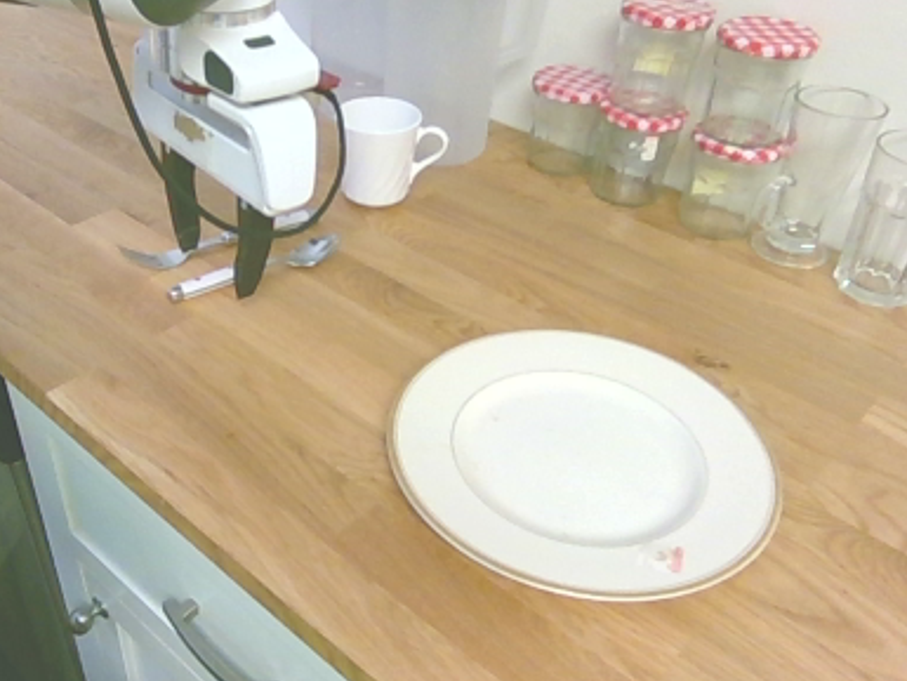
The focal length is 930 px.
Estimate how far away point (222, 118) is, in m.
0.644
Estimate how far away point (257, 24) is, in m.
0.612
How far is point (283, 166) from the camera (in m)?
0.615
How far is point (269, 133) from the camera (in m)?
0.600
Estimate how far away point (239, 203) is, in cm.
67.4
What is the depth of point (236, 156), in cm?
64.0
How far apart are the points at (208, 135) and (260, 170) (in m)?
0.072
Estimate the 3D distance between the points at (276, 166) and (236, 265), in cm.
11.8
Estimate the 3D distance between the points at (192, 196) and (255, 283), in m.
0.096
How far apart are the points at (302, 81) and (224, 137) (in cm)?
7.4
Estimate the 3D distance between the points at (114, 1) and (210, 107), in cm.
14.5
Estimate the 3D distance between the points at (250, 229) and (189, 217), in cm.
10.6
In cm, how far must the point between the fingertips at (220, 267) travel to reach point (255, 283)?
4.9
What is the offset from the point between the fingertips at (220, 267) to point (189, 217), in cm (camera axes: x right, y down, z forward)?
-2.6, -4.2, 0.6
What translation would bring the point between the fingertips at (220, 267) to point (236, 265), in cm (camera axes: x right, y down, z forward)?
1.8, 0.3, -4.9
